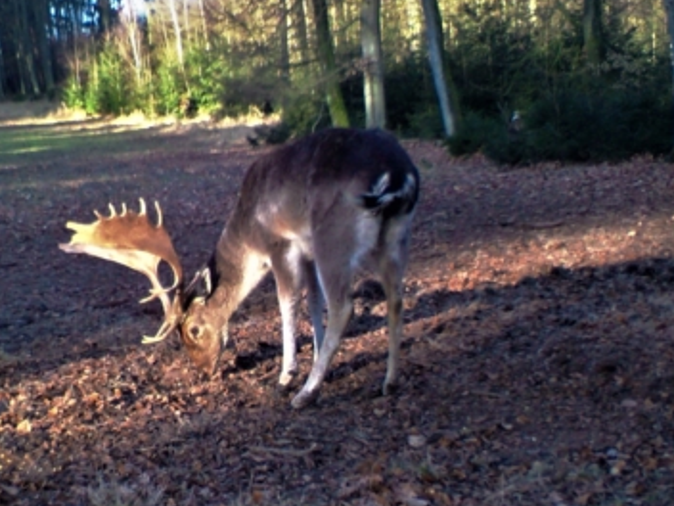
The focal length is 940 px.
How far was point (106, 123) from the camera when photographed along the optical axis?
49794 millimetres

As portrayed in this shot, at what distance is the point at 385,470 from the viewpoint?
512 cm

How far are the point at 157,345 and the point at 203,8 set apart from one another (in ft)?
98.2

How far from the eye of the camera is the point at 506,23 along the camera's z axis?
2746cm

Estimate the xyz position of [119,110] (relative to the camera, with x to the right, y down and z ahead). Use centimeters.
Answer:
(-1229, -809, 5228)

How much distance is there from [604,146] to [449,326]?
1155 cm

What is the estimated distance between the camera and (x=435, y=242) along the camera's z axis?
12506 millimetres

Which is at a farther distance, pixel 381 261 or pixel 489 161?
pixel 489 161

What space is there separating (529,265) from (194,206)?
8.34 meters

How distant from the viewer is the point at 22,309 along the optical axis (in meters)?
9.81

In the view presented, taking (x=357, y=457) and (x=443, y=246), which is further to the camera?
(x=443, y=246)

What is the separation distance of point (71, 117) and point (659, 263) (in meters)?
51.8

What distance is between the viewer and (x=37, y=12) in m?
76.1

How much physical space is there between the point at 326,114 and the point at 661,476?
26777mm

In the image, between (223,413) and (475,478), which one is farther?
(223,413)

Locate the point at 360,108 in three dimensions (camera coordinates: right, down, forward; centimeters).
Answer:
(80, -491, 3208)

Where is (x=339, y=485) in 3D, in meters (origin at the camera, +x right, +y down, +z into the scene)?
(0.01, 1.23, 4.99)

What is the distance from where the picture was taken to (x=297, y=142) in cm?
700

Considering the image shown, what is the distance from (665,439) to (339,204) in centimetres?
244

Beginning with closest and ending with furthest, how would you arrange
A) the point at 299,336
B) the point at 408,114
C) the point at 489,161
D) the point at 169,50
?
the point at 299,336
the point at 489,161
the point at 408,114
the point at 169,50

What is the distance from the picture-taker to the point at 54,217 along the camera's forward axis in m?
16.1

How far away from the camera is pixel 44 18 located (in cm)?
7595

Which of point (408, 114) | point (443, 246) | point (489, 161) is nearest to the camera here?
point (443, 246)
